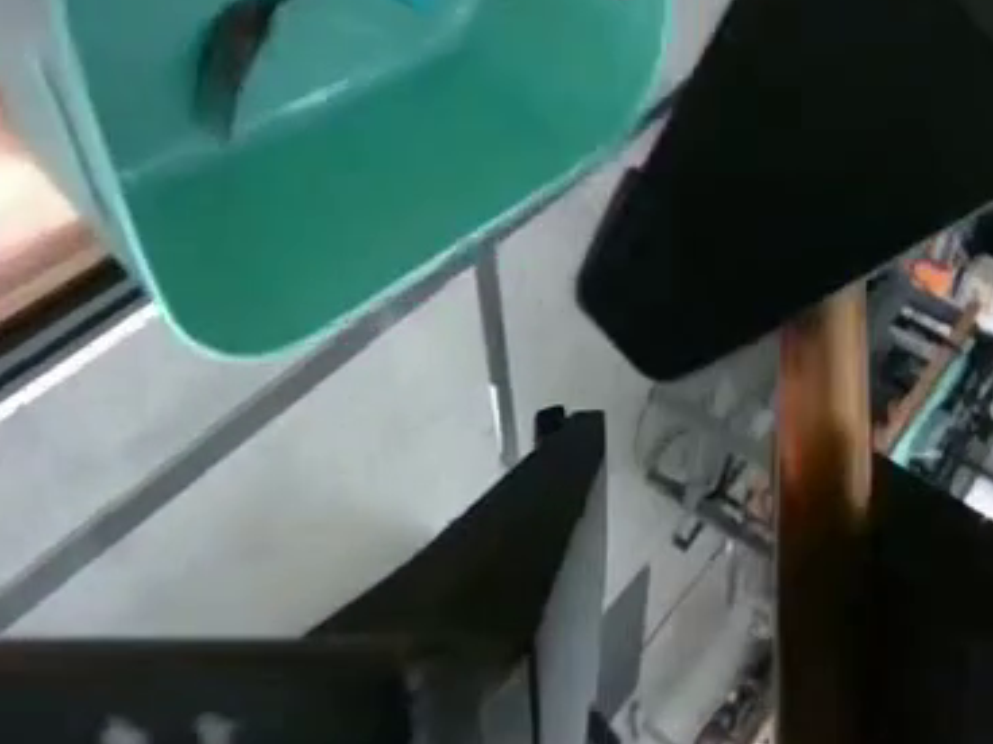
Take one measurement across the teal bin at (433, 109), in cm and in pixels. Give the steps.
Actual span ≈ 27.5 cm
Edges: (1, 91), (646, 91)
Span in pixels = 646 - 1 = 645 px
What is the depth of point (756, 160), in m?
0.066
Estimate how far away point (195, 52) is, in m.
0.365
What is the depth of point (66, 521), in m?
1.450
